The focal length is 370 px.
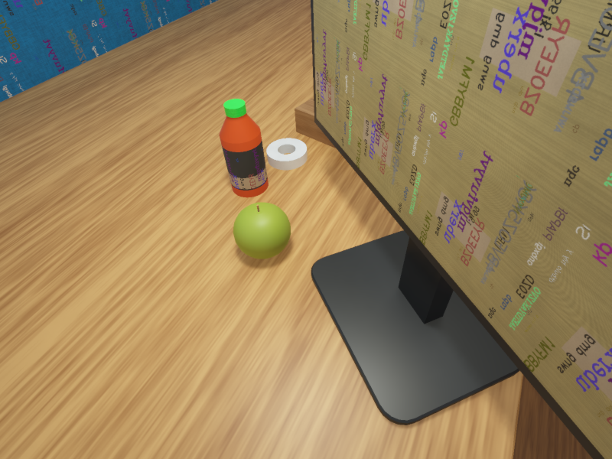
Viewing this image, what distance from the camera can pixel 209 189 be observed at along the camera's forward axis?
2.041 feet

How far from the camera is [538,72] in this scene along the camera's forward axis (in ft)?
0.625

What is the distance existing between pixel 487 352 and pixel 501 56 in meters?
0.304

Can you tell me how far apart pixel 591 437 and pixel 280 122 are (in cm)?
67.7

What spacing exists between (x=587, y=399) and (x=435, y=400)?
0.160 metres

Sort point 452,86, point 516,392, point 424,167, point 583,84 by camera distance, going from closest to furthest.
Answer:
1. point 583,84
2. point 452,86
3. point 424,167
4. point 516,392

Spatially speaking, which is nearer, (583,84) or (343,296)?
(583,84)

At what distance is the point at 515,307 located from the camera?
25.8 centimetres

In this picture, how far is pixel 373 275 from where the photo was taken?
1.547ft

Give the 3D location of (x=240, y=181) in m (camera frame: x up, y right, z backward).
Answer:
(0.074, -0.102, -0.580)

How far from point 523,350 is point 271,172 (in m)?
0.475

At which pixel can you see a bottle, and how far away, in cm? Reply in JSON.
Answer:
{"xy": [243, 151], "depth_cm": 54.0}

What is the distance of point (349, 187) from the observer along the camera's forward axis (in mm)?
608

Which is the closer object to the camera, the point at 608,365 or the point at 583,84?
the point at 583,84

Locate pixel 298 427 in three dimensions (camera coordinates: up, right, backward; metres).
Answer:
(-0.192, -0.007, -0.361)

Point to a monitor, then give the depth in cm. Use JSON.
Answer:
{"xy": [476, 198], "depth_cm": 26.2}

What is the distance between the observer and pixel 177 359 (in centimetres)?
41.5

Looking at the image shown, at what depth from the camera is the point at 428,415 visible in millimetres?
356

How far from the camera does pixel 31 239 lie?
559 mm
